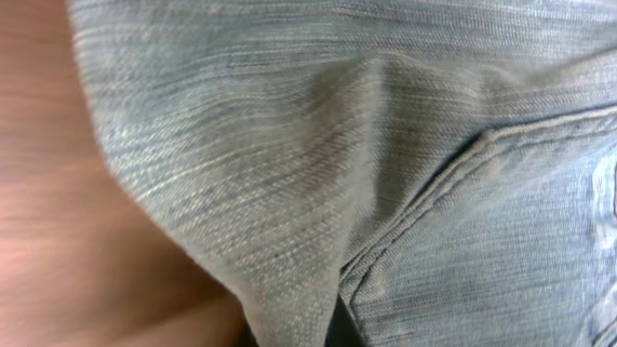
[request] Of the spot at (299, 157) and the spot at (533, 79), which lies nearer to the camera?
[reply] the spot at (299, 157)
[request] Need to know how much deeper the spot at (441, 253) is than the spot at (137, 289). Use cm.
[reply] approximately 4.7 cm
[request] What is the depth value of the spot at (265, 34) in cm?
[reply] approximately 10.9 cm
[request] camera to the spot at (82, 332) distance pls
Use cm.
[reply] approximately 8.9 cm
[request] Along the viewing direction, how far away is the spot at (117, 146) in cm?
[reply] approximately 9.3 cm
[request] What distance is there between the spot at (265, 34) and the spot at (299, 157) in cm?
[reply] approximately 4.0 cm
